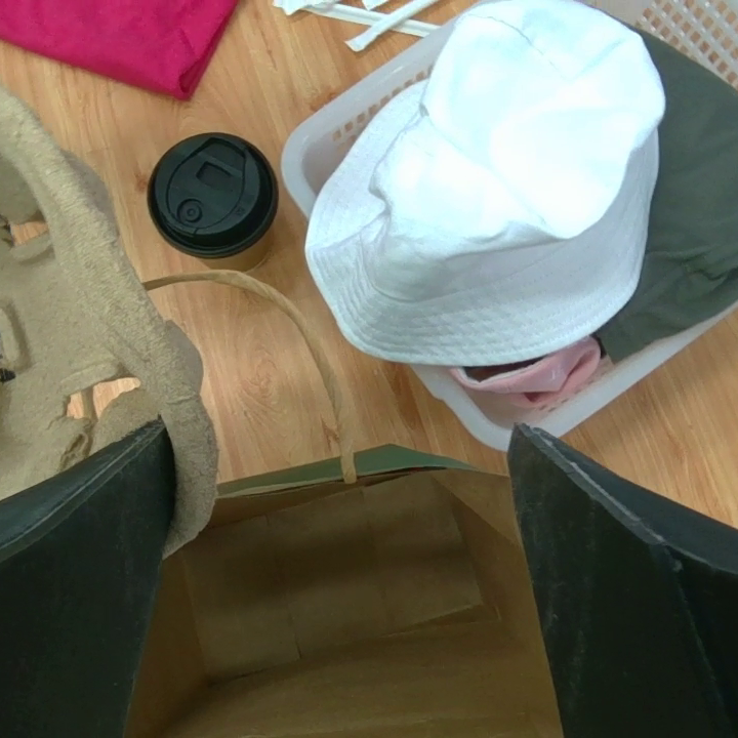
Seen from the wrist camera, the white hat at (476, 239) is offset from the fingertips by 6.3 cm right.
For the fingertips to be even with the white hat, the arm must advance 17.1 cm.
